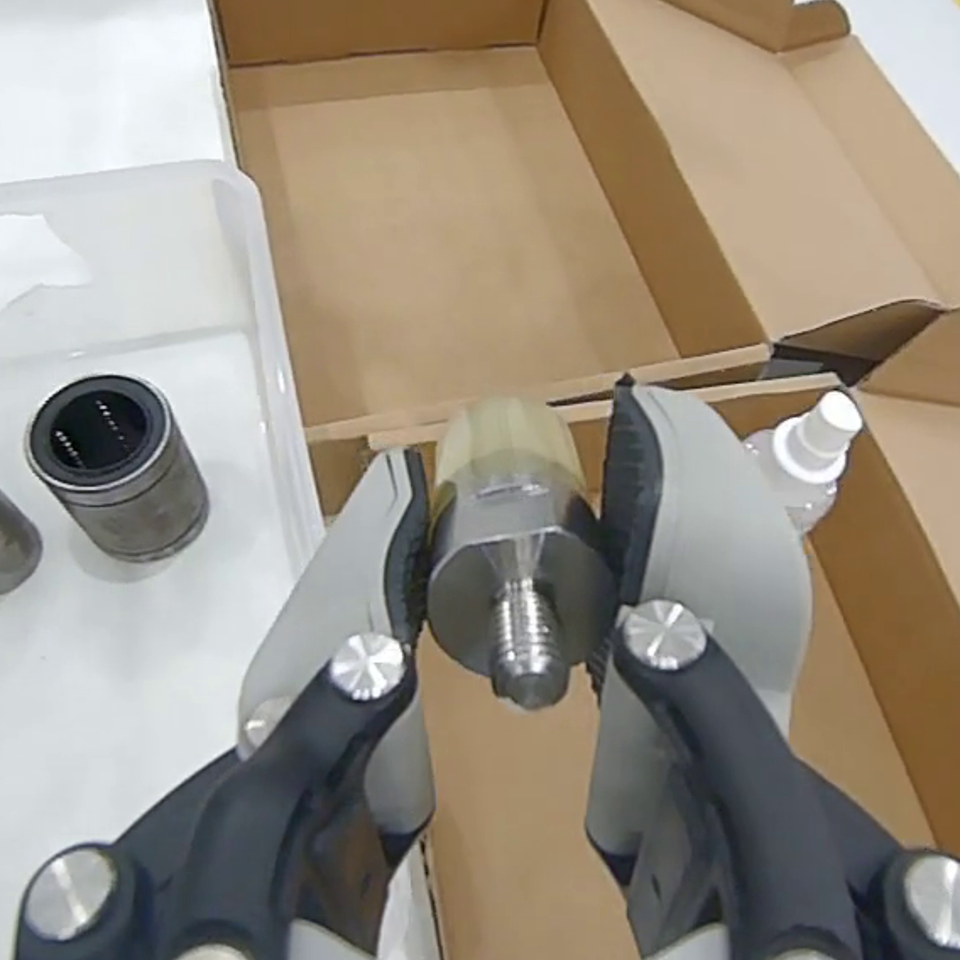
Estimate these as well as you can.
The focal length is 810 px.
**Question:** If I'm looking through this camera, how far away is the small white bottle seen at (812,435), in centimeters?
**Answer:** 26.3 centimeters

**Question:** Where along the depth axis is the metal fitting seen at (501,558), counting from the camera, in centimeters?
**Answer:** 10.8 centimeters

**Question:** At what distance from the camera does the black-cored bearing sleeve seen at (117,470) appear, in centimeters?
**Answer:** 29.0 centimeters

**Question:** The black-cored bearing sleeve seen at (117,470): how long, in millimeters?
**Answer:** 80 millimeters

